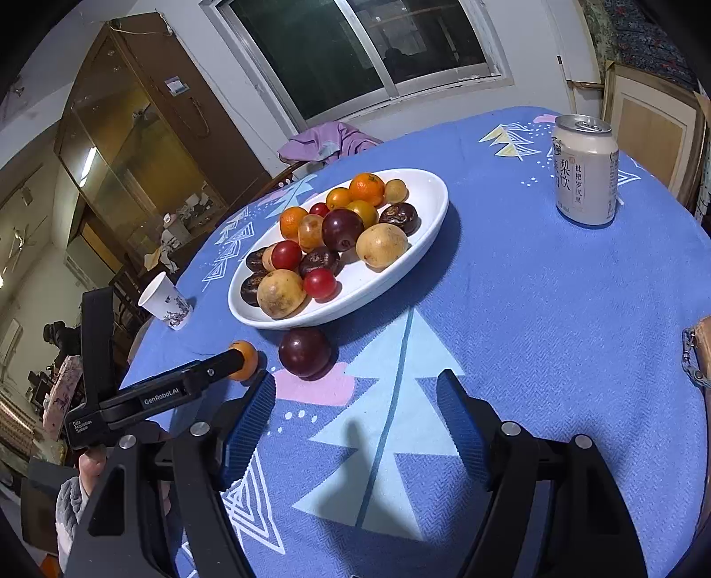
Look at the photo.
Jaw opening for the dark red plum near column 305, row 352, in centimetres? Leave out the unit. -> 4.0
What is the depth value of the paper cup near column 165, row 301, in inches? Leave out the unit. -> 14.0
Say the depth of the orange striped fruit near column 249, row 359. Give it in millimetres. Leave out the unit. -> 216
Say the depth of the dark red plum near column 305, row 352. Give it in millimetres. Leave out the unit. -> 193
